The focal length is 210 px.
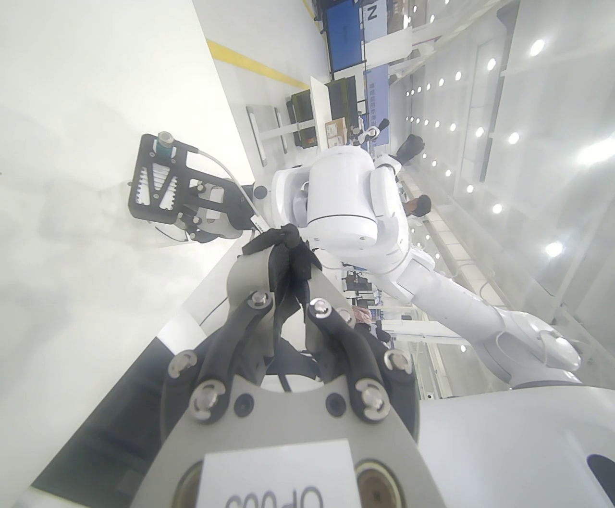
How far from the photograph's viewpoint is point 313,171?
23.4 cm

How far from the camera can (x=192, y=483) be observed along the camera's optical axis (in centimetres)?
4.8

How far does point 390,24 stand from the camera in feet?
15.44

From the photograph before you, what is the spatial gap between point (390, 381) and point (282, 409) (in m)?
0.03

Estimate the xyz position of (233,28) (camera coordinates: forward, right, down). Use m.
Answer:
(1.769, -0.512, -1.844)

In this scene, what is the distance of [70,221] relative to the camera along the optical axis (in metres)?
0.23

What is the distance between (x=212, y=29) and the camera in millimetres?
1533

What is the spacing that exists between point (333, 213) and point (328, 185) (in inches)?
1.19

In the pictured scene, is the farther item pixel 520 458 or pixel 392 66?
pixel 392 66

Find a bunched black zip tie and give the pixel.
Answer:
[281,240]

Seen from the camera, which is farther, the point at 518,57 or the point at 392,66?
the point at 392,66

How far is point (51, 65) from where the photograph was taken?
0.22 meters

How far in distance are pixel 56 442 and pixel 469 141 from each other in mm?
6957

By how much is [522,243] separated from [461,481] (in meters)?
5.63

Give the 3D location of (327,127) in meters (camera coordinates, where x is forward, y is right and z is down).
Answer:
(1.821, 0.273, -1.060)

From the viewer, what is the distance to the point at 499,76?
410.7cm

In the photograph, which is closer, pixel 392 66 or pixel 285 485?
pixel 285 485

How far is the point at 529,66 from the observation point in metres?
3.62
